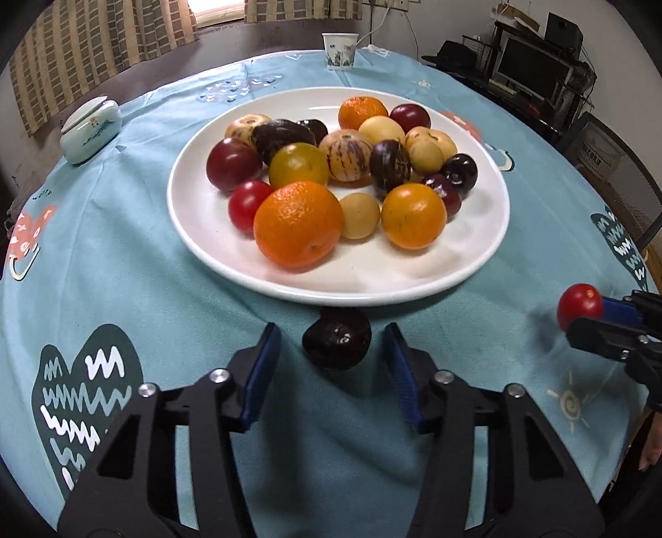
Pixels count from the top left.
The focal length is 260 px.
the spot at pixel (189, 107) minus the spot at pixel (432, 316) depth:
17.7cm
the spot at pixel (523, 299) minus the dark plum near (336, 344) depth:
3.2cm
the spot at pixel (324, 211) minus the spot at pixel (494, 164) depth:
-4.9cm
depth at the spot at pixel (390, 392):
10.8cm
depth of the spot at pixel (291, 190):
11.4cm
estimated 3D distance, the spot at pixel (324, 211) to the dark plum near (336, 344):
6.0cm
